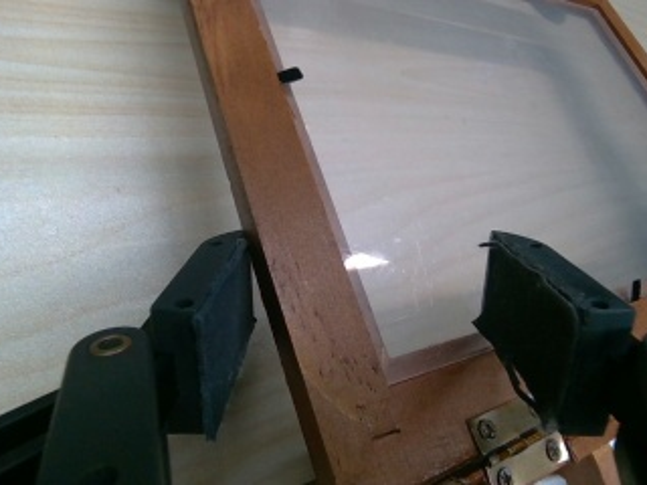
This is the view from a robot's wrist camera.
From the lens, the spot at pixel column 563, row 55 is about 0.289 metres away.
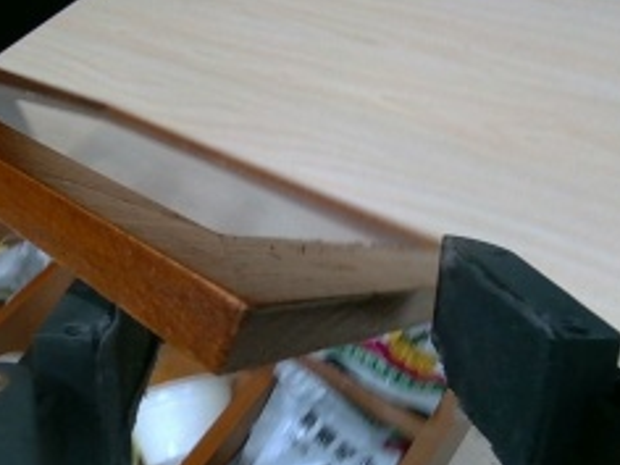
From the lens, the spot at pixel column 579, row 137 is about 0.354 metres away.
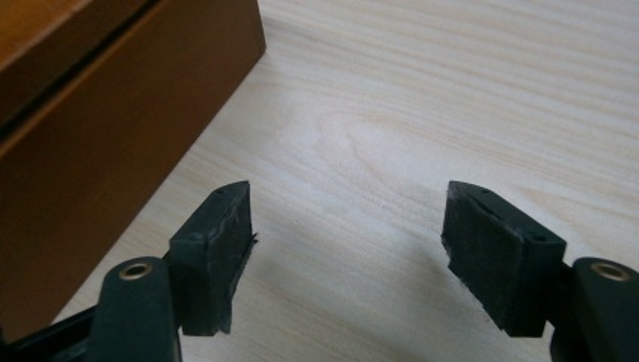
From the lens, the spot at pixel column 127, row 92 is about 0.097 metres away.
